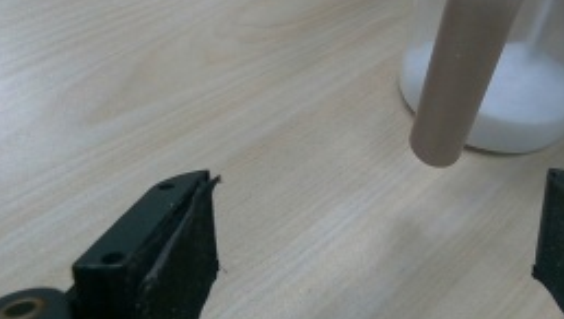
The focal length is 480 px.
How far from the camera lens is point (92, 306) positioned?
0.228 feet

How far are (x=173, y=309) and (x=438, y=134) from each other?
96mm

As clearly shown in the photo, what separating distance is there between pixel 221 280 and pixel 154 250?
81 mm

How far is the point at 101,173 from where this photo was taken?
18.4 cm

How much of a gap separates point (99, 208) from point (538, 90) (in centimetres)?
15.9

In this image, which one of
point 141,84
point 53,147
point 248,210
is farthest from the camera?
point 141,84

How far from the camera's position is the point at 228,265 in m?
0.157

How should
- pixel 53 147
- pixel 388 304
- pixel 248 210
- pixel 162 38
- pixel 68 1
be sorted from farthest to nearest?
pixel 68 1 > pixel 162 38 > pixel 53 147 > pixel 248 210 > pixel 388 304

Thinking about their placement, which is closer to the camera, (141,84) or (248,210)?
(248,210)

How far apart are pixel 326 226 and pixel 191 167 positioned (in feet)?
0.187

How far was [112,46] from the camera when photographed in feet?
0.764

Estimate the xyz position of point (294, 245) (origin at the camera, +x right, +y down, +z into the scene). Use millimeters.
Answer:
(4, 29, 161)

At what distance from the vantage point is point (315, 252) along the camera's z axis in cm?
15.9

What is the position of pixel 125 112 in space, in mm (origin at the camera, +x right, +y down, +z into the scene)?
(-63, -19, 204)

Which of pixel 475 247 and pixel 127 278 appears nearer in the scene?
pixel 127 278

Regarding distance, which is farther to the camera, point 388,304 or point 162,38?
point 162,38

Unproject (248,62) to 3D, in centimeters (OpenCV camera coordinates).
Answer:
(-1.5, -4.5, 22.5)

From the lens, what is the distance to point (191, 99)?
0.209m

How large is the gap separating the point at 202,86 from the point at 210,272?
12.8cm

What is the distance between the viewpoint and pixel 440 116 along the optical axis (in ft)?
0.452

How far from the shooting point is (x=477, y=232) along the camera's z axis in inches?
6.33

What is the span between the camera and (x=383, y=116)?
20.0cm
